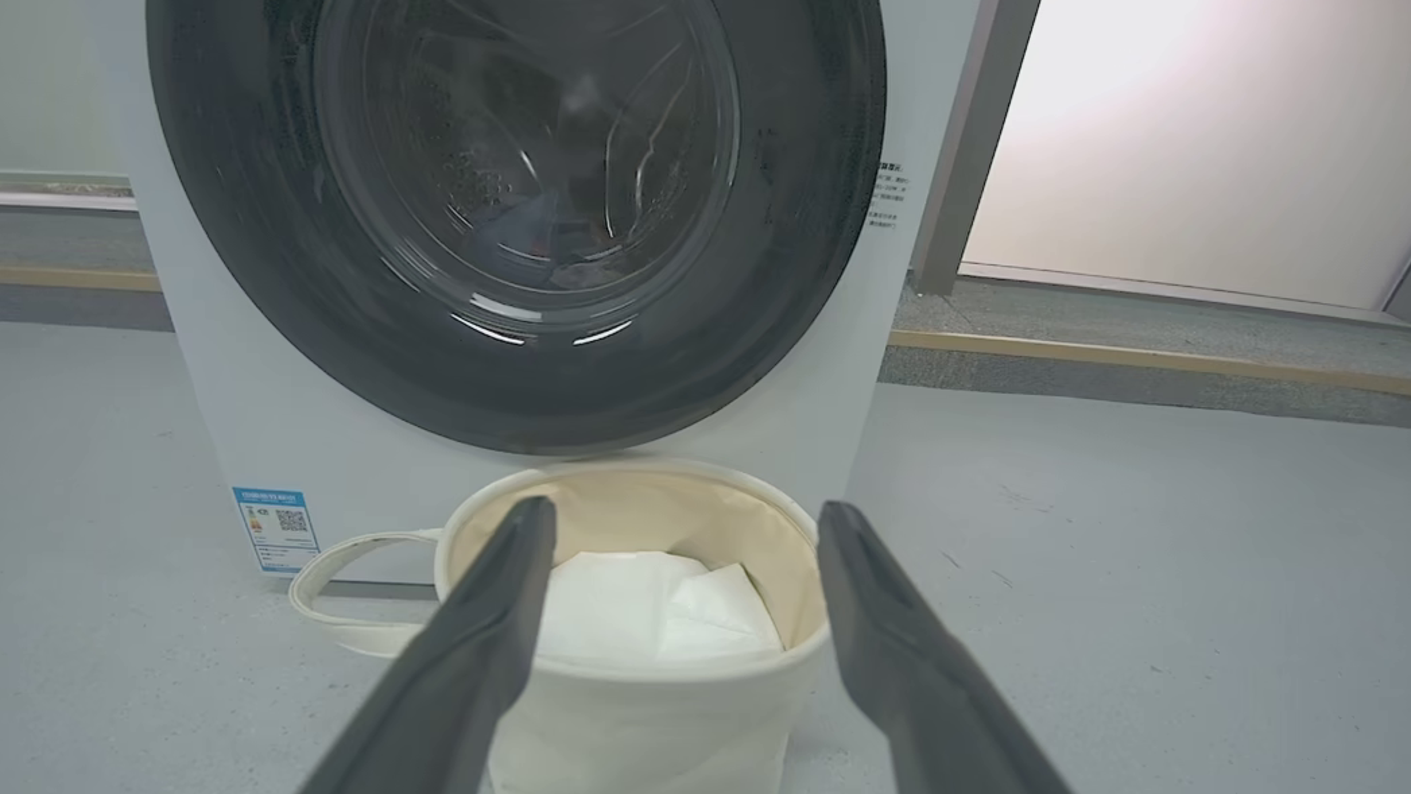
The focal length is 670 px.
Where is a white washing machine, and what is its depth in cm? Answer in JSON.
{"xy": [677, 228], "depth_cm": 53.8}
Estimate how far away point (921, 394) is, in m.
1.299
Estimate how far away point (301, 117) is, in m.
0.468
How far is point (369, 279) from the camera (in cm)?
52.1
